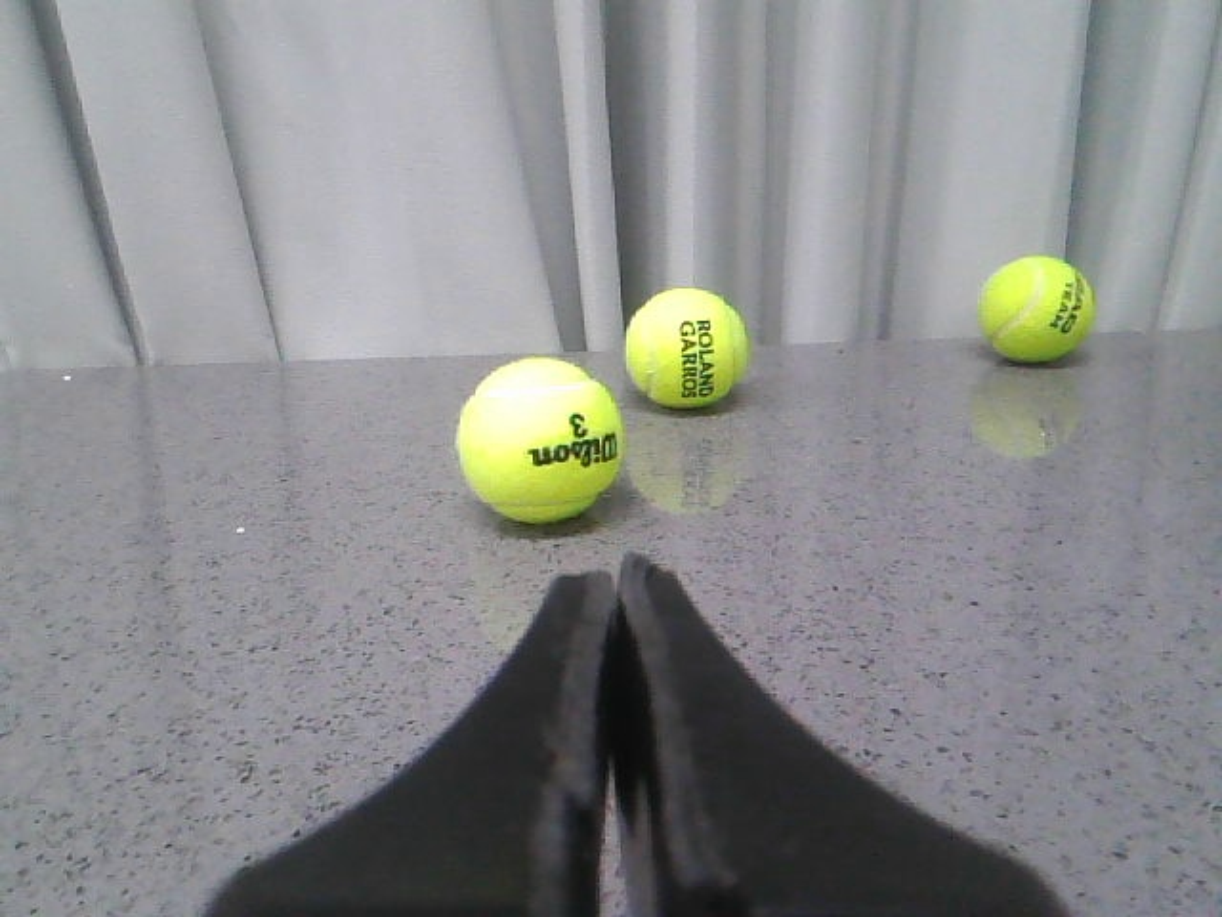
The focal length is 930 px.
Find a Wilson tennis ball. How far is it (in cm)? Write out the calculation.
Location: (541, 428)
Edges: (481, 498), (597, 382)
Apparent size = sqrt((597 - 481)^2 + (498 - 382)^2) = 164 px
True size: about 6.6 cm
Distance = focal length * true size / apparent size = 930 * 6.6 / 164 = 37.4 cm
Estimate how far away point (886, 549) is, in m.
0.357
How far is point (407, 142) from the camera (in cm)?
60.9
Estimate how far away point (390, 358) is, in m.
0.658
